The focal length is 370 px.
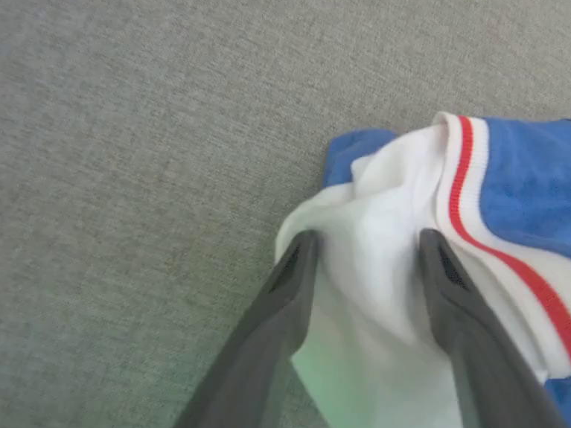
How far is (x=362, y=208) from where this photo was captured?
9.8 cm

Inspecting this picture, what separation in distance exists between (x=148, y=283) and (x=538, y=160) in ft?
0.444

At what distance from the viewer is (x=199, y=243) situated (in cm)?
12.2

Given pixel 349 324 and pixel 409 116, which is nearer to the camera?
pixel 349 324

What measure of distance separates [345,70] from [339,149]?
3.5cm

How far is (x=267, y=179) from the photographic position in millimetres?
128

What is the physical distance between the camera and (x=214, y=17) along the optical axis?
0.135 meters

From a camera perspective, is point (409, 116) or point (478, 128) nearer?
point (478, 128)

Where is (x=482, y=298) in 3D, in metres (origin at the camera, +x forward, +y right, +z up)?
(0.073, 0.043, -0.019)

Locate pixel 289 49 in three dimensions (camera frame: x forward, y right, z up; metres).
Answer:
(0.137, 0.002, 0.061)

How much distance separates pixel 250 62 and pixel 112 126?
0.050 meters

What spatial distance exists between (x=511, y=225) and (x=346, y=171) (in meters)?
0.060

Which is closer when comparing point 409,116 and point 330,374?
point 330,374

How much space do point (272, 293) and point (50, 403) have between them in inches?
3.04

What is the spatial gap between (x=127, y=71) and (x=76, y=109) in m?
0.020

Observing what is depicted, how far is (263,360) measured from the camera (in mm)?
71

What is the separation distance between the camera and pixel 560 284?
0.304 ft

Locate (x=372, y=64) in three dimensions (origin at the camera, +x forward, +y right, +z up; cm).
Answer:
(14.0, 3.4, 6.0)

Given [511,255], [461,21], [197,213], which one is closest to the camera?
[511,255]

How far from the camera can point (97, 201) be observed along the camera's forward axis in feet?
0.397

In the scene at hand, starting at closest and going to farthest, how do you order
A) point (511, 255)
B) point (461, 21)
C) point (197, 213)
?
point (511, 255) < point (197, 213) < point (461, 21)

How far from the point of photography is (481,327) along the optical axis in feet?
0.222

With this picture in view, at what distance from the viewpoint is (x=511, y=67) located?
0.152 m
